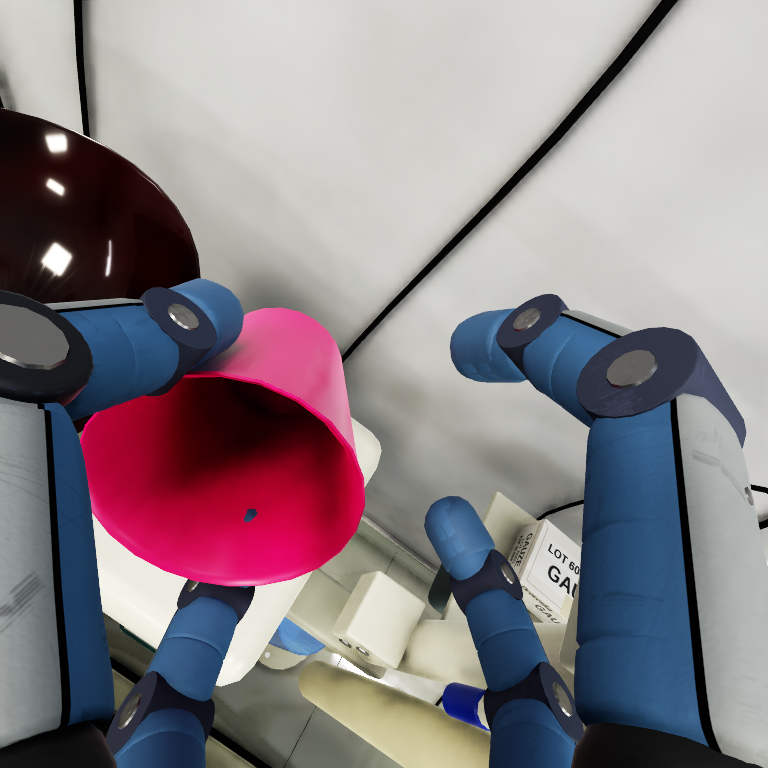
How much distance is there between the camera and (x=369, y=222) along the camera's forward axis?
0.464 m

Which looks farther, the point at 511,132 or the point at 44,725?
the point at 511,132

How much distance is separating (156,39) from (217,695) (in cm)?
108.4

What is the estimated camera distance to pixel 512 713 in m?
0.106

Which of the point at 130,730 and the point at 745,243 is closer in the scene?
the point at 130,730

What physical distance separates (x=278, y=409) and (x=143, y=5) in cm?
46.2

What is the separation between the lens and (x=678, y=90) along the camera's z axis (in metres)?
0.278

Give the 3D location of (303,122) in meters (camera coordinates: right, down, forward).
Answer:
(-0.075, -0.242, 0.421)

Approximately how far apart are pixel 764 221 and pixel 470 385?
0.320 meters

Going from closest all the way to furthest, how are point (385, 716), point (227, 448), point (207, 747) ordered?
point (227, 448) → point (385, 716) → point (207, 747)

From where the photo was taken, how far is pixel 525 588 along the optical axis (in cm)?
46.7

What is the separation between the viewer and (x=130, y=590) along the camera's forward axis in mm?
314

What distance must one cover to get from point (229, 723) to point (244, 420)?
1020 millimetres

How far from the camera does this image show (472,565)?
138 millimetres

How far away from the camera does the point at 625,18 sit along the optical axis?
10.52 inches

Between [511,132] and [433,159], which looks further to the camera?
[433,159]

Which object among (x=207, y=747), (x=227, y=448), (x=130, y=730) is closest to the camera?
(x=130, y=730)

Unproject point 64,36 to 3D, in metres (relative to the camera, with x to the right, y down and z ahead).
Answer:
(-0.345, -0.375, 0.490)

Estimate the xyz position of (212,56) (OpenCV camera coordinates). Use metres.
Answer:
(-0.158, -0.302, 0.419)

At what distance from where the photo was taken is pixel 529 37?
295 millimetres

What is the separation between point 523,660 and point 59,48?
0.713m

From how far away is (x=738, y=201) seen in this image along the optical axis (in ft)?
0.991

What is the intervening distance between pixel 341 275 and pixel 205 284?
1.459 feet
